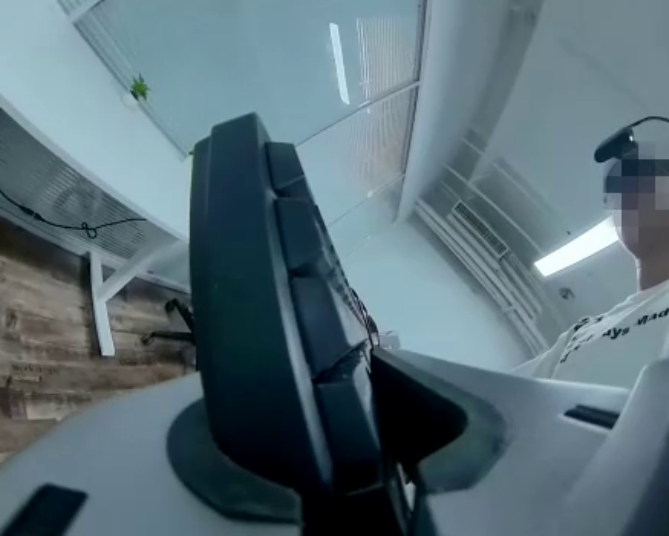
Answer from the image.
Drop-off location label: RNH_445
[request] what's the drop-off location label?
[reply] The drop-off location label is RNH_445.
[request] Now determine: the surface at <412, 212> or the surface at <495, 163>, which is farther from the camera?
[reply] surface at <412, 212>
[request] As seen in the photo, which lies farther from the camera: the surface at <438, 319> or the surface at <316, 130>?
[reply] surface at <438, 319>
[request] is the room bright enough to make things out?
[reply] Yes, the room is well lit, with a bright ceiling light on.
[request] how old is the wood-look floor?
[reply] can't tell from a photo
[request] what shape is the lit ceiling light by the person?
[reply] long, thin rectangle
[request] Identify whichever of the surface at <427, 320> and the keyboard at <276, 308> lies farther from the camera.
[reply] surface at <427, 320>
